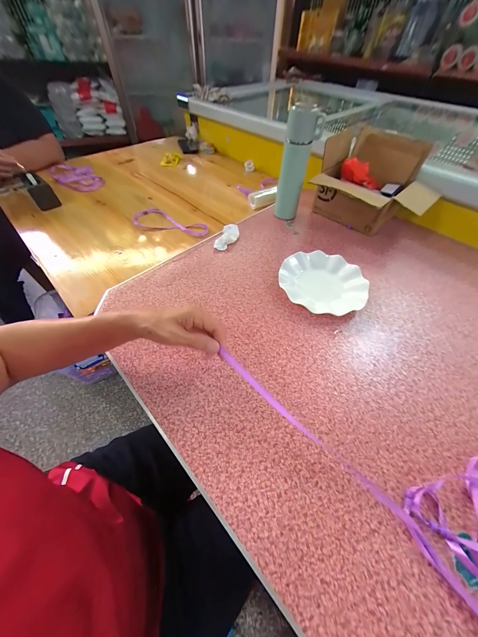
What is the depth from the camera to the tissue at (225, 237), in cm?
57.8
